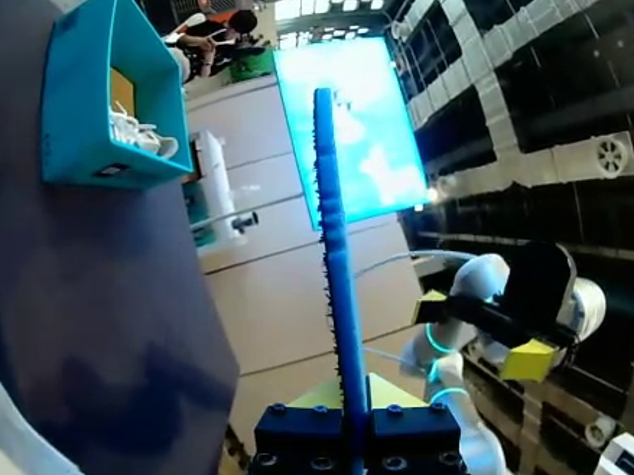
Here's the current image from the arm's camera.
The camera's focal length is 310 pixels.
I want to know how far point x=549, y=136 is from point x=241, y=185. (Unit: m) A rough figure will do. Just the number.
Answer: 4.6
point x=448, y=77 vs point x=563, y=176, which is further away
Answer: point x=448, y=77
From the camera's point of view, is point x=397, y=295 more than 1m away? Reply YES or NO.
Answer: YES
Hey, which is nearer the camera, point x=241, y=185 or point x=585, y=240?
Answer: point x=241, y=185
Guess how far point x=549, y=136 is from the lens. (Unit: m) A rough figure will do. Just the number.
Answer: 3.6
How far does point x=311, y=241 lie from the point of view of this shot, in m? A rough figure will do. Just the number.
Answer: 2.3
